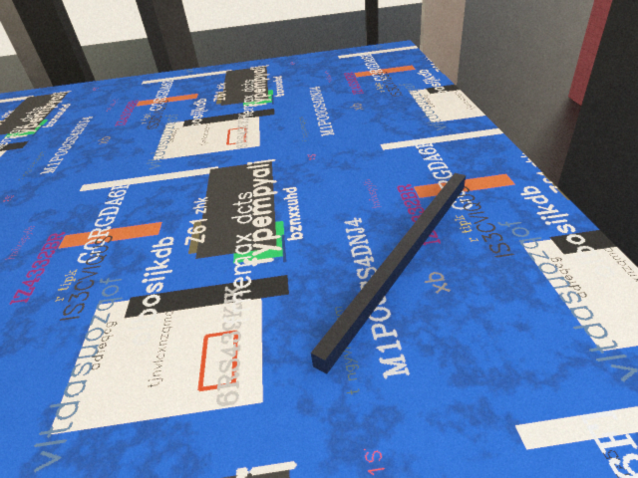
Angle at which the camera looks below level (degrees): 39 deg
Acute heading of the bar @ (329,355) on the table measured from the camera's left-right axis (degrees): 56 deg
